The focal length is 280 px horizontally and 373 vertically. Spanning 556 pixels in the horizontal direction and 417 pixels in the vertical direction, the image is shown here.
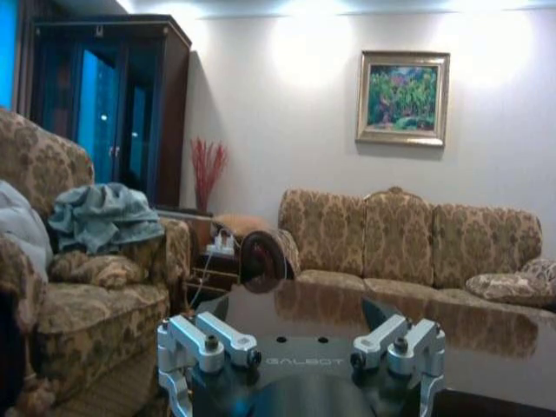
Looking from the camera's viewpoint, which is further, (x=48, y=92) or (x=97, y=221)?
(x=48, y=92)

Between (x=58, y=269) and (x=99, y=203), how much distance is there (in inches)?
10.48

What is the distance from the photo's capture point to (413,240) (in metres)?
2.302

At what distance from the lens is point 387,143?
2.698 meters

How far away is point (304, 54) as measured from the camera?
9.451ft

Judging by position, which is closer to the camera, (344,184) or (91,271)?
(91,271)

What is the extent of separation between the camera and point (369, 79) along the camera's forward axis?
272.2cm

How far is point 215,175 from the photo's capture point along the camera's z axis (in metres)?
2.903

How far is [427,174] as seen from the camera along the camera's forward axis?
2.617 metres

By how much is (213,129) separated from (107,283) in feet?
6.860

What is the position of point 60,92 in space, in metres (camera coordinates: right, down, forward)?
(-2.350, -0.947, 2.995)

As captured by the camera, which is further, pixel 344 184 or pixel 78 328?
pixel 344 184

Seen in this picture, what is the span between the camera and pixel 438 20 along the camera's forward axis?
8.681ft

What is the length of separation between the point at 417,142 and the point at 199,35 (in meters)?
2.429

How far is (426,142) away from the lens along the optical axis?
2613 millimetres

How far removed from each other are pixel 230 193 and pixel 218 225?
53.8cm

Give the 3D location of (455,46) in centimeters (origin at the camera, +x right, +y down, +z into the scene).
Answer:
(162.0, -114.7, 260.8)

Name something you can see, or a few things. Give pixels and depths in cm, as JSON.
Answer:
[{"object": "sofa", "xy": [407, 244], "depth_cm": 230.0}, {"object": "table", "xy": [486, 334], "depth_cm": 90.2}]
